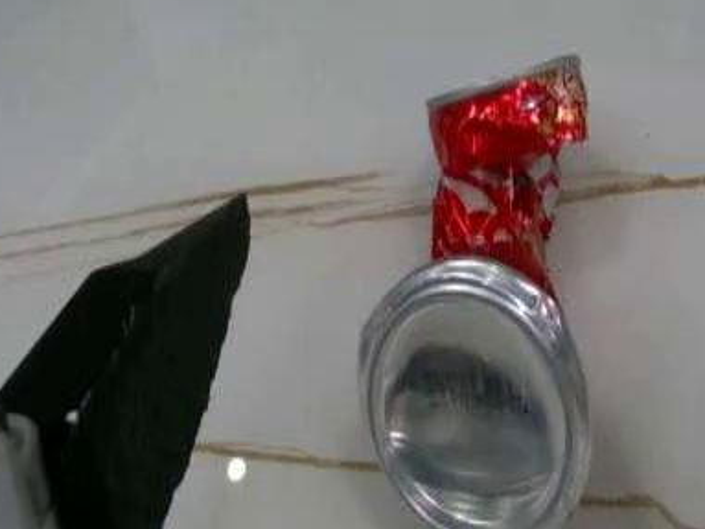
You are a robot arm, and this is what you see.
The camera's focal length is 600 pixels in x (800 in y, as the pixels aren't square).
<question>From the viewpoint of this shot, is the spot at pixel <602, 476> under 21 cm away?
[A] No
[B] Yes</question>
<answer>[B]</answer>
<question>Tell me how far into the scene the spot at pixel <383, 249> sits, measured from the camera.
[A] 30.6 cm
[B] 21.7 cm</question>
<answer>[B]</answer>
<question>Does the gap between the lens and the spot at pixel <300, 11> exceed 60 cm?
[A] Yes
[B] No</question>
<answer>[B]</answer>
